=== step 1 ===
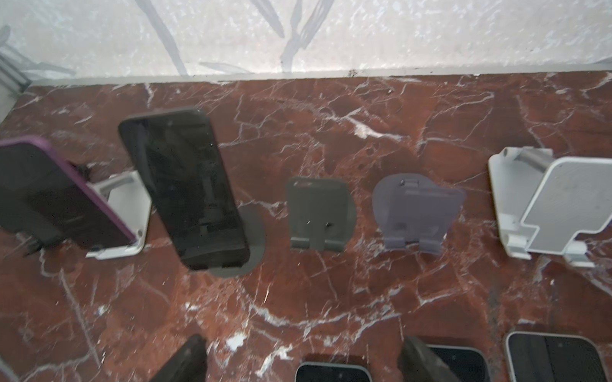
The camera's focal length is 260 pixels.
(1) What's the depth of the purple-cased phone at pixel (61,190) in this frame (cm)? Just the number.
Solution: 25.1
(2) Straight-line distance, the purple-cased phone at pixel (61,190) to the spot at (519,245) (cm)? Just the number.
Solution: 46.0
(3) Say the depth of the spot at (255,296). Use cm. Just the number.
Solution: 28.7
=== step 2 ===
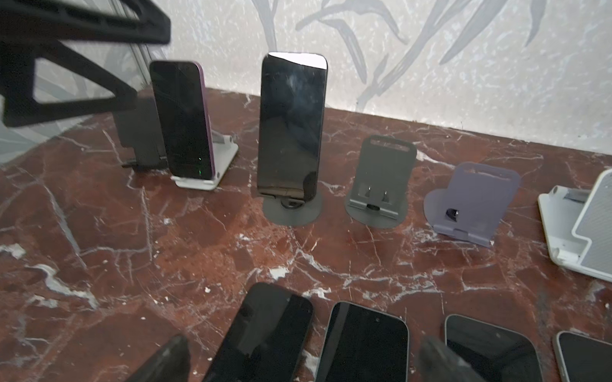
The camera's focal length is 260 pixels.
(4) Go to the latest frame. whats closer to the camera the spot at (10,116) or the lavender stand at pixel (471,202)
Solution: spot at (10,116)
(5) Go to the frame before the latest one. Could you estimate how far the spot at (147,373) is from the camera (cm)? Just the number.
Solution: 26.4
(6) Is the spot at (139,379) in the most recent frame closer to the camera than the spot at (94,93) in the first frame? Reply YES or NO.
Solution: YES.
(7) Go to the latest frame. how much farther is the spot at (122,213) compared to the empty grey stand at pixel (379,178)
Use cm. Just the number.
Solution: 5.6
